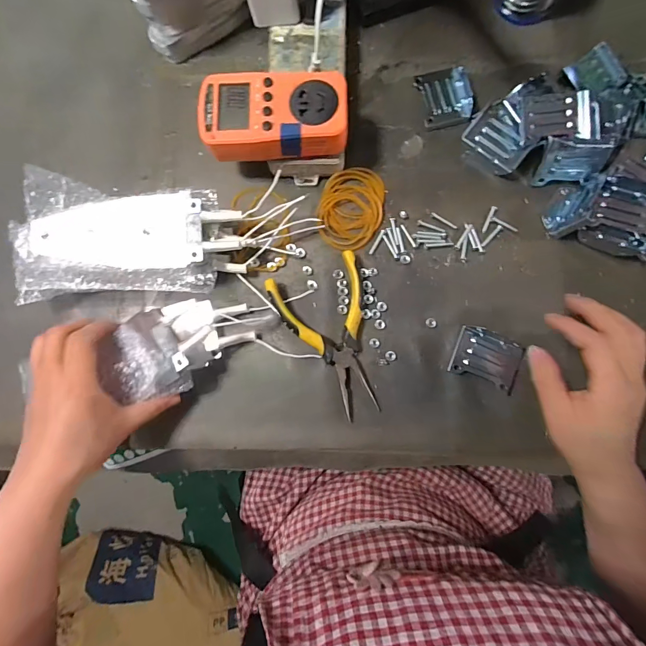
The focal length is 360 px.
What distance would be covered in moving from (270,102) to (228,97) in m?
0.038

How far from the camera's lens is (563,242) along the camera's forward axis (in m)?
0.356

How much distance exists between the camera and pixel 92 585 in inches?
34.34

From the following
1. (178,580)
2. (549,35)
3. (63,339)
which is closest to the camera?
(63,339)

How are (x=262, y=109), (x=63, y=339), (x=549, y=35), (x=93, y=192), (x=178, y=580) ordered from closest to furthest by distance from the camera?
1. (x=63, y=339)
2. (x=262, y=109)
3. (x=93, y=192)
4. (x=549, y=35)
5. (x=178, y=580)

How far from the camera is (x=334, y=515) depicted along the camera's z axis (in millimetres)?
385

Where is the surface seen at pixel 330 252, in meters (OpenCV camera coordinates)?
(0.008, -0.070, 0.362)

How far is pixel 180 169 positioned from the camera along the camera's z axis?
1.238ft

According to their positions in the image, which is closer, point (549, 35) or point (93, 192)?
point (93, 192)

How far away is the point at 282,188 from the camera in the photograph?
371mm

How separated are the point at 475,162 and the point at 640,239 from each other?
163 millimetres

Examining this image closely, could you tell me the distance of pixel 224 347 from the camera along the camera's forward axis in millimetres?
342

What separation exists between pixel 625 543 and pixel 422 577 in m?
0.164

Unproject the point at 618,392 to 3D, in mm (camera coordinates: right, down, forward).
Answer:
(215, 51, 267)

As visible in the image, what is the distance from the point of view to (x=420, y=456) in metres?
0.347

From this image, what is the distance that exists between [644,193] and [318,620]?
0.439m

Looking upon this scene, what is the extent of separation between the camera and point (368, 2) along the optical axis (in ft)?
1.261

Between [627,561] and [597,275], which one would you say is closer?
[627,561]

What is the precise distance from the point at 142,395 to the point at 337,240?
228mm

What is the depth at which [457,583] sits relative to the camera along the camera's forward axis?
251 millimetres

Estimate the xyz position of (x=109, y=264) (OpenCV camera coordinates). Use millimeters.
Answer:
(-185, -51, 313)

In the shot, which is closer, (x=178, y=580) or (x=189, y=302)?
(x=189, y=302)

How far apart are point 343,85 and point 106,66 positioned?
0.935 feet
